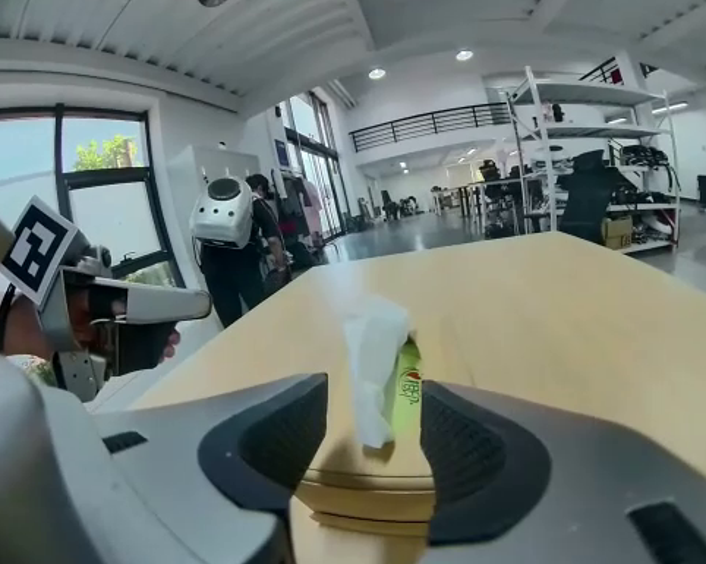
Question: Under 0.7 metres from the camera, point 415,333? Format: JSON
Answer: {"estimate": true}

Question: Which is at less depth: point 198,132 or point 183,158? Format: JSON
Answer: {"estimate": "point 183,158"}

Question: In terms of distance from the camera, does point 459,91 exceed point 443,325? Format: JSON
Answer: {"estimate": true}

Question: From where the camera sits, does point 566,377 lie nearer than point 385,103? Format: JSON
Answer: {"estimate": true}

